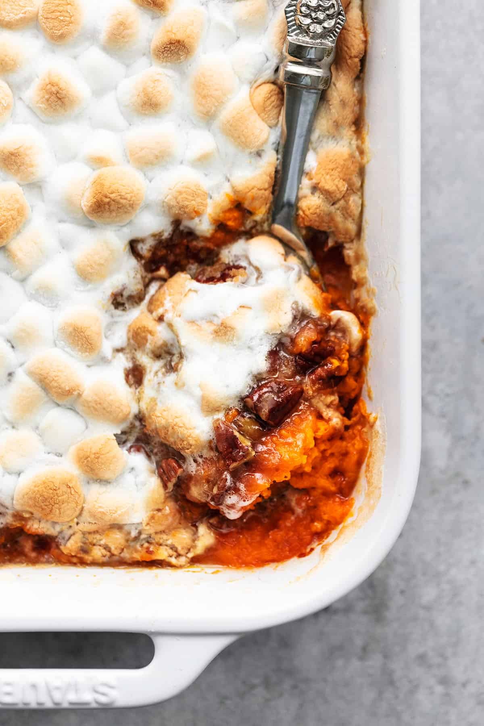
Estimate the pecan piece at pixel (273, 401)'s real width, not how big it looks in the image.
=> About 13 mm.
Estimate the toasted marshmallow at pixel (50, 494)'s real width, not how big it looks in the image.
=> About 21 mm.
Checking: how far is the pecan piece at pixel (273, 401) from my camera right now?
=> About 321 mm.
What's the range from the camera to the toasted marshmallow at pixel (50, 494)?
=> About 328 mm.
